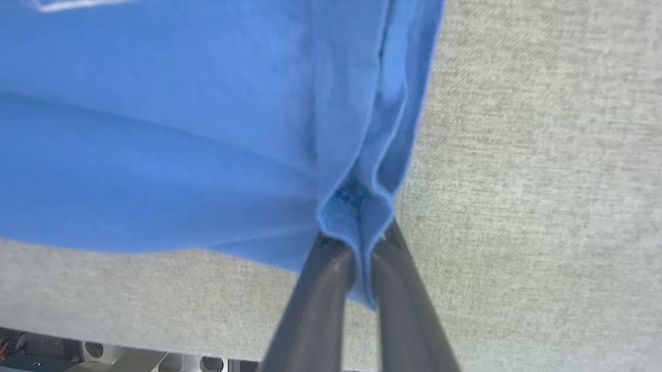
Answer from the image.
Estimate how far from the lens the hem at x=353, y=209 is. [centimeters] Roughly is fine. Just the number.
9
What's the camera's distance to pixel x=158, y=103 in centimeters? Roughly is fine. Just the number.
9
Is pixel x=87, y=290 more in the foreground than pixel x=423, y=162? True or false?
false
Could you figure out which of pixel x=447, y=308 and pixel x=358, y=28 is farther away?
pixel x=447, y=308
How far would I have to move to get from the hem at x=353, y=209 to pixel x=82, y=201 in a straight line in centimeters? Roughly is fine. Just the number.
8
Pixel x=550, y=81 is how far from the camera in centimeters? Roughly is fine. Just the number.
8
